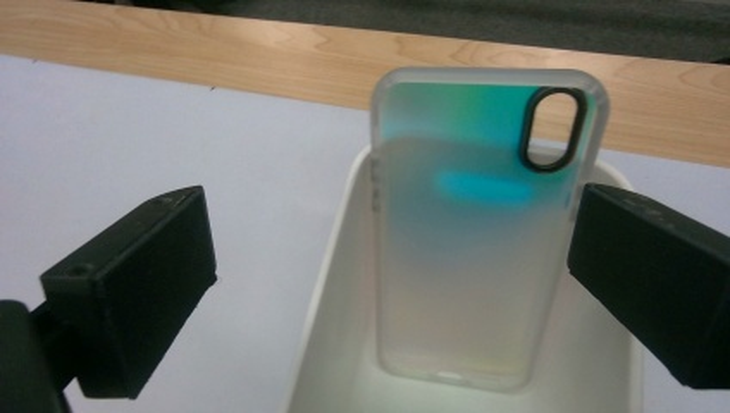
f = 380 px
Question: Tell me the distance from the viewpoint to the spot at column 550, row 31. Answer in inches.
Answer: 45.7

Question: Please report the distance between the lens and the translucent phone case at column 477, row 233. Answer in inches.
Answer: 5.8

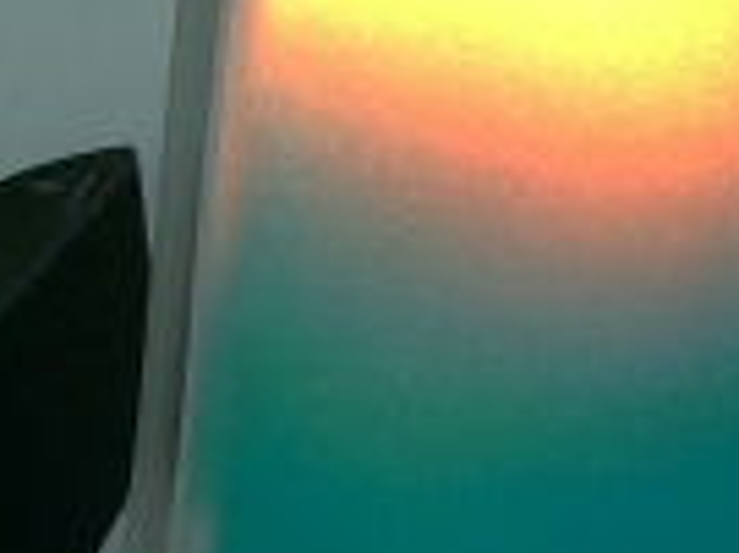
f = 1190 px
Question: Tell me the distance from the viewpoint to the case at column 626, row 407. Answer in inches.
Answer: 3.2

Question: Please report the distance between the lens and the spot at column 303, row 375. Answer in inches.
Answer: 3.3

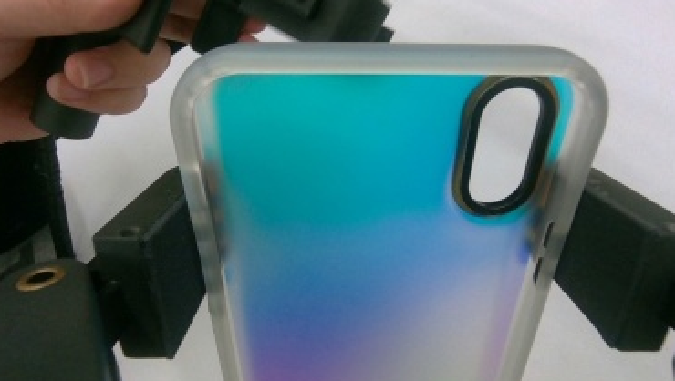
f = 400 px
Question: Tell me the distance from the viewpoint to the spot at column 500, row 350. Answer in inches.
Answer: 3.5

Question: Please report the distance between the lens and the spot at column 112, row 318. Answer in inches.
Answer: 2.6

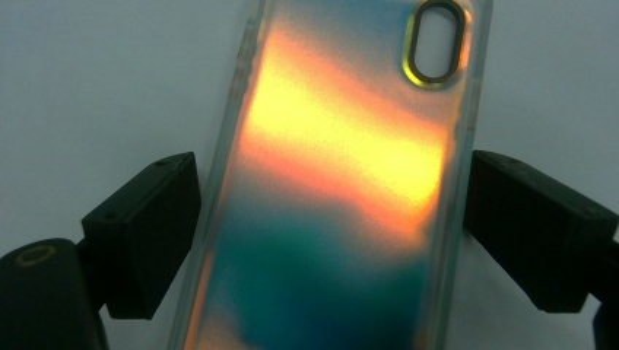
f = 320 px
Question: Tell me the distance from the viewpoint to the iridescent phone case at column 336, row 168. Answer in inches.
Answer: 3.7

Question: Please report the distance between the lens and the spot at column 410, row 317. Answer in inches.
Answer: 3.5

